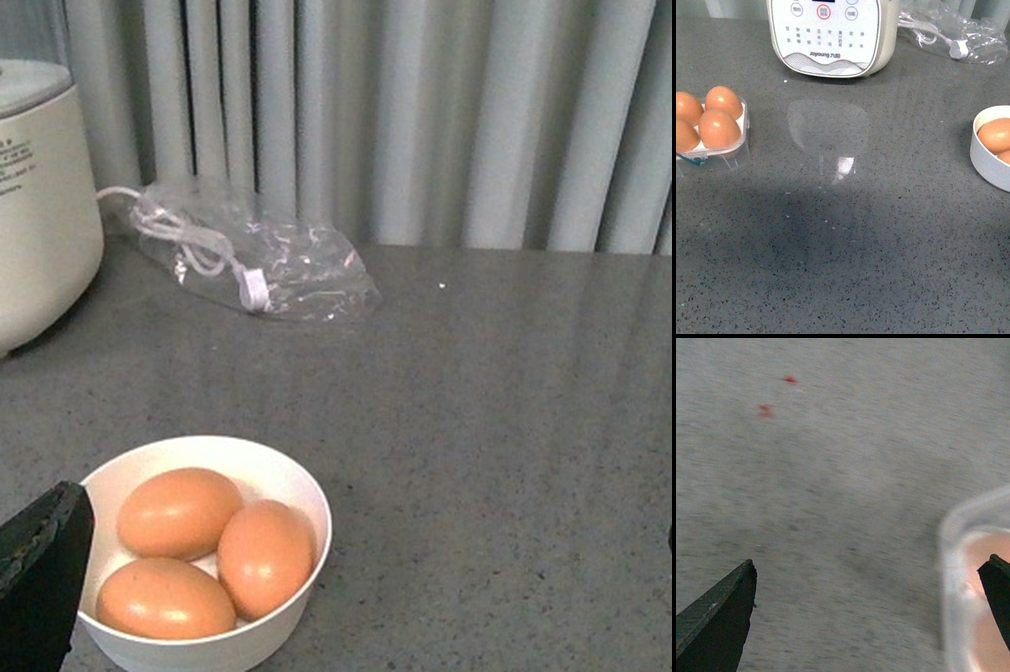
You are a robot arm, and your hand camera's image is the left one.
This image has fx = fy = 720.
Could you estimate how far the bowl at (205, 646) is from the camera? [cm] No need to be exact.
Answer: Estimated at 26 cm.
Which one is less deep in the scene, the surface at (251, 265) or the surface at (512, 443)?
Answer: The surface at (512, 443), I think.
Find the depth of the surface at (532, 316). [cm] No need to be exact.
Answer: It's roughly 58 cm from the lens.
What's the range from the camera to the surface at (418, 618)? [cm] No need to be exact.
Answer: It's 32 cm away.
